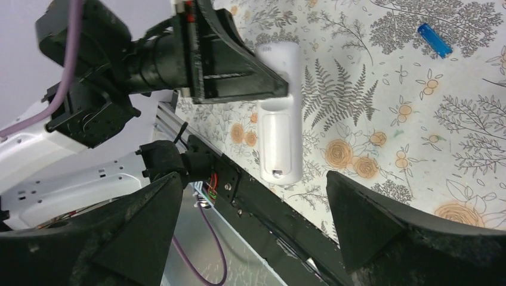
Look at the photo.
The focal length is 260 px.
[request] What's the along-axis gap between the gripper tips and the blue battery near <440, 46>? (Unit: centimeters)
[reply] Around 16.3 centimeters to go.
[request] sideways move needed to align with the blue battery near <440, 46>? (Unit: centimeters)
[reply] Roughly 18.9 centimeters to the right.
